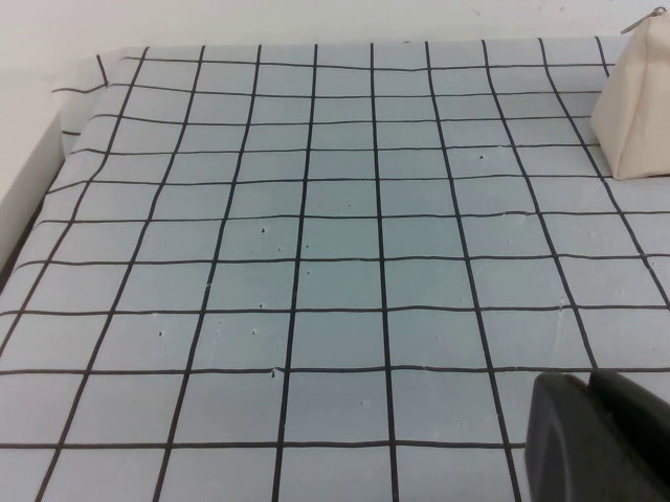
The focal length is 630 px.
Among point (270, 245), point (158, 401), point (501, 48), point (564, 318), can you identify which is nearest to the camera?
point (158, 401)

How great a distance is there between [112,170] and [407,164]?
23.3 cm

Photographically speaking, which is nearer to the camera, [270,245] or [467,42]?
[270,245]

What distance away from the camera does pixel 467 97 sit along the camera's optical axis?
0.57 metres

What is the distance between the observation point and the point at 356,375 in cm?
34.2

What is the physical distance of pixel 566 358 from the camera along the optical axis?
0.35 meters

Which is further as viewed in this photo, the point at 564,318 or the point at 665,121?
the point at 665,121

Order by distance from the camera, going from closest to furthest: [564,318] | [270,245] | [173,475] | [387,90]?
[173,475]
[564,318]
[270,245]
[387,90]

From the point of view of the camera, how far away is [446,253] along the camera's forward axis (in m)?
0.41

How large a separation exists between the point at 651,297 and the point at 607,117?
0.528ft

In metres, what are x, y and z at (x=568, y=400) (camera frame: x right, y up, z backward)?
(0.037, -0.022, -0.100)

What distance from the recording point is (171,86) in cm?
60.7

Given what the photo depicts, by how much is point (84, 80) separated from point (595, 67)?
0.50m

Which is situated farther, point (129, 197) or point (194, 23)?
point (194, 23)

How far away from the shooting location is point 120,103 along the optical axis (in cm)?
58.8

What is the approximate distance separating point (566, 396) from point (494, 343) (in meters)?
0.26

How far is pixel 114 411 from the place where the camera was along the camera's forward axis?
331 millimetres

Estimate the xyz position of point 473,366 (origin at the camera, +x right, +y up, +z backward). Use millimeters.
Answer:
(77, -58, -344)

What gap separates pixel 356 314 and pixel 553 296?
11.9 cm

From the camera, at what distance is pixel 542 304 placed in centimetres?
37.6

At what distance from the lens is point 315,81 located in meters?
0.60

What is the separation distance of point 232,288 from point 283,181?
0.12 meters

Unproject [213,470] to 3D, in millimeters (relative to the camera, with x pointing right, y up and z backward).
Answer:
(-56, -101, -304)
